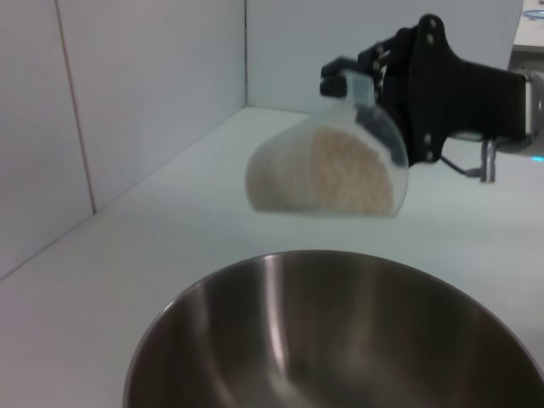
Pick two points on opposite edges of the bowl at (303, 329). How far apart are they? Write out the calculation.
Physical span: about 20.8 cm
Edge pixels: (148, 329), (507, 329)
Apparent span = 507 - 148 = 359 px
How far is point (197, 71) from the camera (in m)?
0.718
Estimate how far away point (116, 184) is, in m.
0.612
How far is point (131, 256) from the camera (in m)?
0.516
